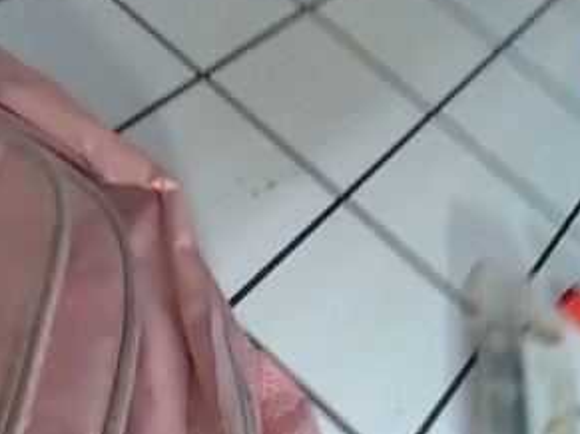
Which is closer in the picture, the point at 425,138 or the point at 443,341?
the point at 443,341

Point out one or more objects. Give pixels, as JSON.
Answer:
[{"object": "clear packet", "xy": [513, 393]}]

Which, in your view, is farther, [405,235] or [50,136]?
[405,235]

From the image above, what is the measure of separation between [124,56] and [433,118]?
185 mm

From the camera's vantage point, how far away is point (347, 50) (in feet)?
1.578

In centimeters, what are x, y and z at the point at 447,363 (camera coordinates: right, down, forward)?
(7.4, 7.0, 37.8)

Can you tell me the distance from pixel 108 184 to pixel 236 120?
0.446ft

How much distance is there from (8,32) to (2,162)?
6.57 inches

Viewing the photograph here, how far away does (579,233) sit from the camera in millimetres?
464

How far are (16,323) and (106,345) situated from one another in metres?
0.030

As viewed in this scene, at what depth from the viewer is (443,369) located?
37.5 centimetres

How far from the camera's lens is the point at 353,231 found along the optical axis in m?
0.402

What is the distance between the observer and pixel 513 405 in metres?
0.362

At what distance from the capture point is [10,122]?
0.948ft

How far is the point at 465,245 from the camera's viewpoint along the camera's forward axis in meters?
0.425

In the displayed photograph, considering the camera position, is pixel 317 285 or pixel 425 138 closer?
pixel 317 285

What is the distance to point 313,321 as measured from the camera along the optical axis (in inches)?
14.32

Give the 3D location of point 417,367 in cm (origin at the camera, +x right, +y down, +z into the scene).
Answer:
(5.9, 7.0, 37.1)
